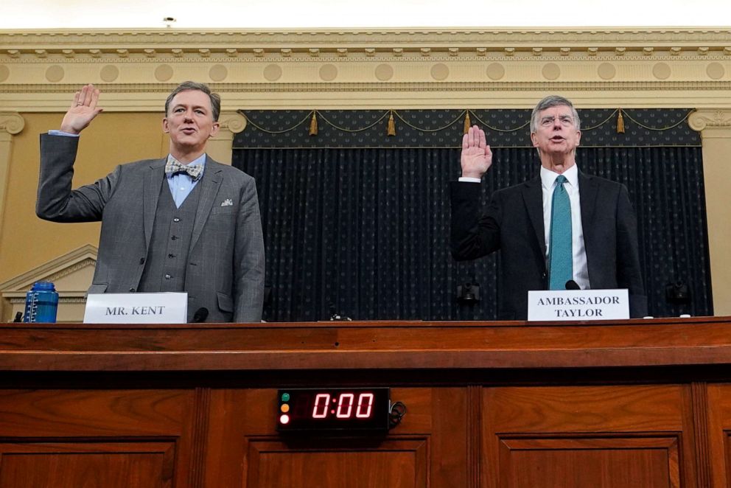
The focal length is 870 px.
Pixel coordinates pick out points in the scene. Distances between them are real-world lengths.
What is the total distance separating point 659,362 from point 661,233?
5.84 meters

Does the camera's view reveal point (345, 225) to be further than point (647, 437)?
Yes

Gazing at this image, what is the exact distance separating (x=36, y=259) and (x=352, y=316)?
2688 mm

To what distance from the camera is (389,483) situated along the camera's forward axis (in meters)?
1.52

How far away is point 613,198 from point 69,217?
1.46 meters

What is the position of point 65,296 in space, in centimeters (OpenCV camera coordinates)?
(-247, 43, 715)

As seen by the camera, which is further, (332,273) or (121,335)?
(332,273)

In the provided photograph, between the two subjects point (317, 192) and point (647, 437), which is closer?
point (647, 437)

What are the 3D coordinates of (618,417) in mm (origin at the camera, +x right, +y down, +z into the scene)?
(447, 306, 1537)

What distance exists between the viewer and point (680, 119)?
7281mm

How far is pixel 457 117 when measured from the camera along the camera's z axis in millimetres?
7355

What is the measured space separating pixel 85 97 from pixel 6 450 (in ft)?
3.61

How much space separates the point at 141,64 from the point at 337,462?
663 centimetres

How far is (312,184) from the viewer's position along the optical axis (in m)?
7.38

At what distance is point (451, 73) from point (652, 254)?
225 cm

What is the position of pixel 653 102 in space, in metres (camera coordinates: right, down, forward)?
(2.43, -1.20, 7.34)

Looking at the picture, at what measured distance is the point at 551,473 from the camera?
1508 millimetres

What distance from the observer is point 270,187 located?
7.37 meters

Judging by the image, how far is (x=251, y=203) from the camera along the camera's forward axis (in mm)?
2402

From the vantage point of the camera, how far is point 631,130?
7.29 metres

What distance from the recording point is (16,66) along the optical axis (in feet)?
25.2
